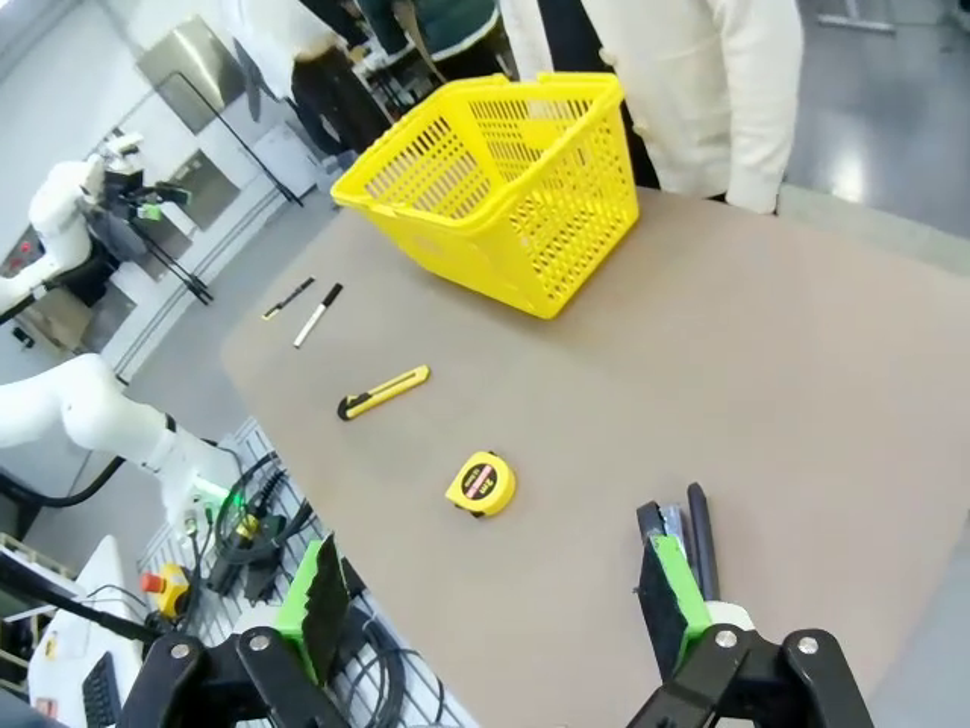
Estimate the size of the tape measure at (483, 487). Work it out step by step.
Real size ≈ 5.9 cm
Opposite edges: (465, 510), (504, 462)
Size in the image = sqrt((504 - 465)^2 + (510 - 462)^2) = 62 px
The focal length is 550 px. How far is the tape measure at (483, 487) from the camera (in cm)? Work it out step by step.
Depth = focal length * real size / size in the image = 550 * 5.9 / 62 = 52.3 cm
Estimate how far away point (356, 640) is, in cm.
66.4
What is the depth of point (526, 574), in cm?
46.7
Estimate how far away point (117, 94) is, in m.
3.012
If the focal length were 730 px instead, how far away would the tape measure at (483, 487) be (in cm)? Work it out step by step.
Depth = focal length * real size / size in the image = 730 * 5.9 / 62 = 69.5 cm
